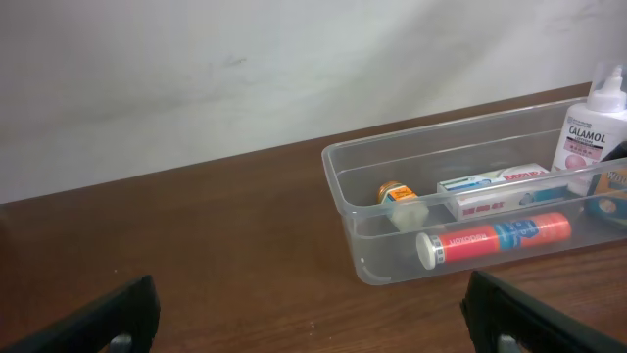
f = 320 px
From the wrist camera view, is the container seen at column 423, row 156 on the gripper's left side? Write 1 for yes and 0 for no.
0

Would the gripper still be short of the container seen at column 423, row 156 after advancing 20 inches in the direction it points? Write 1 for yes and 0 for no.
0

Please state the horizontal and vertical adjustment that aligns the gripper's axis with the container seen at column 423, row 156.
right by 4.9 inches, down by 2.7 inches

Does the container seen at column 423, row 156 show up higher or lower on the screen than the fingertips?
higher

